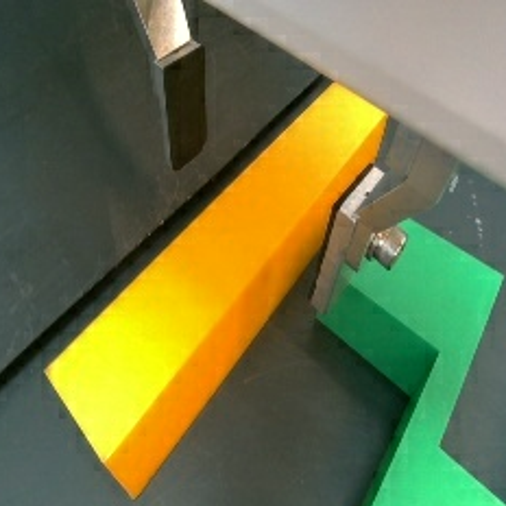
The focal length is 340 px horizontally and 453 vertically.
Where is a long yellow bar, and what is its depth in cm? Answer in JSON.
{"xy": [142, 371], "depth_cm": 12.1}
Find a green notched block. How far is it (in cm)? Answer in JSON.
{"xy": [422, 323], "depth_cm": 13.4}
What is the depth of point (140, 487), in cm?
13.3
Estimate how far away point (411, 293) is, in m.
0.14
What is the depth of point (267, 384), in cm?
15.7
